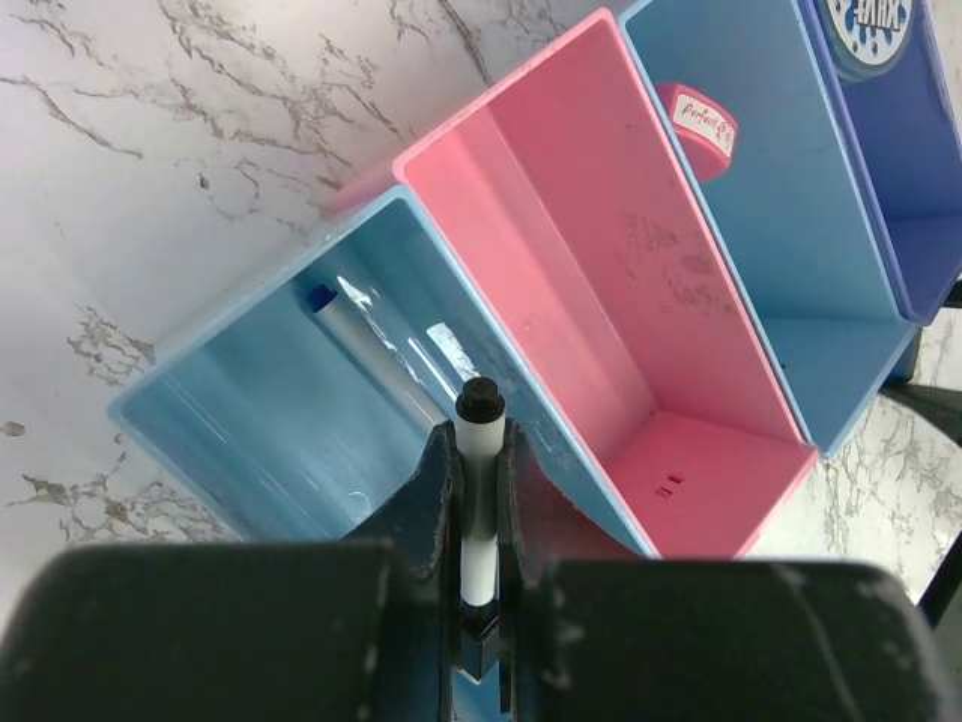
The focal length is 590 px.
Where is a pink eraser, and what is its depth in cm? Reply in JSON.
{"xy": [707, 128], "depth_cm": 19.2}
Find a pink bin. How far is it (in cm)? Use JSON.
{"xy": [552, 187], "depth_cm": 21.3}
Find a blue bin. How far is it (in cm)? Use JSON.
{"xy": [786, 214], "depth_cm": 23.9}
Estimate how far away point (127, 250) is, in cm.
16.5
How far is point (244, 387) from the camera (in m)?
0.181
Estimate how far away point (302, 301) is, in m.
0.185
